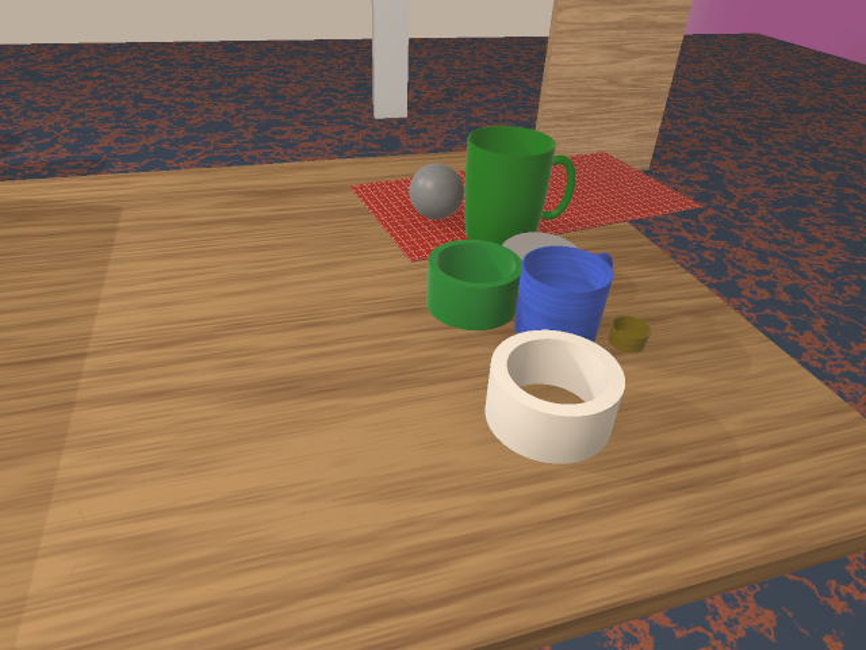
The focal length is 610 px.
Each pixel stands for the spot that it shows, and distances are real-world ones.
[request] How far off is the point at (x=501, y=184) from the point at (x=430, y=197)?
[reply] 10.0 cm
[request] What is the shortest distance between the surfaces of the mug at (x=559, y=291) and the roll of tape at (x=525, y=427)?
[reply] 3.0 cm
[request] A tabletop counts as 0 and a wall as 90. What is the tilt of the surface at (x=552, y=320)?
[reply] 89°
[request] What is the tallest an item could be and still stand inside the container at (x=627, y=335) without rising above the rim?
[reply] 1.5 cm
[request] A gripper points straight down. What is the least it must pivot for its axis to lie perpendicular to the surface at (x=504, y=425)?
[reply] 90°
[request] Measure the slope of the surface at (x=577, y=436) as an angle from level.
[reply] 90°
